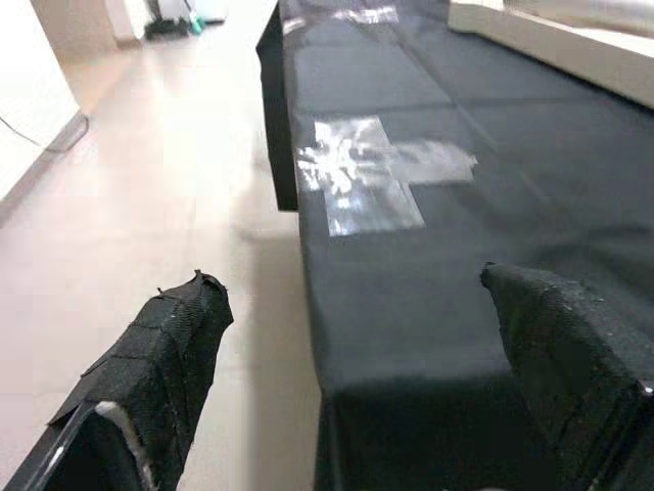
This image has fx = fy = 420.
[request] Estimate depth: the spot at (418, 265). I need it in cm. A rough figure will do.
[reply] Its depth is about 23 centimetres.
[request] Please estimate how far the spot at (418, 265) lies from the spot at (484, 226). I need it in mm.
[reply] About 56 millimetres apart.
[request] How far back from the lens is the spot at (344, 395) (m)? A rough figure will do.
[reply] Close to 0.17 metres.
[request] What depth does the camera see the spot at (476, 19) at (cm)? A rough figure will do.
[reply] I'd say 55 centimetres.
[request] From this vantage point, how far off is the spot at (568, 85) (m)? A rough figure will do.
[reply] 0.41 metres, roughly.
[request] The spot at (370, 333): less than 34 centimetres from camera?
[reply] Yep
